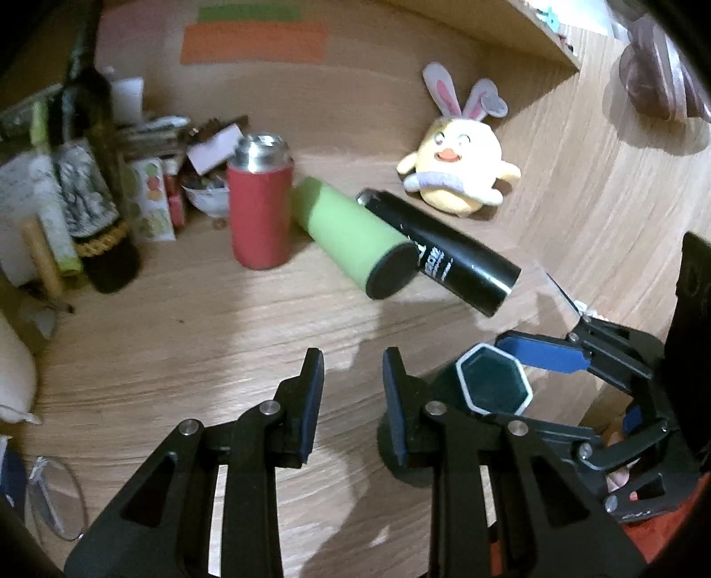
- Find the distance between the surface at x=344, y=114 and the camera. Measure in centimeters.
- 38.2 centimeters
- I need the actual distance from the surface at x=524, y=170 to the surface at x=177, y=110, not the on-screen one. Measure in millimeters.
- 568 millimeters
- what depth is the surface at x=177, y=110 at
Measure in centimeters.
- 25.9 centimeters
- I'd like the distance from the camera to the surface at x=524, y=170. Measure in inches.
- 15.2 inches
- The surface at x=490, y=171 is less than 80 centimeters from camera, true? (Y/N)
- Y
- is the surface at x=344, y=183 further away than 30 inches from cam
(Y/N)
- N
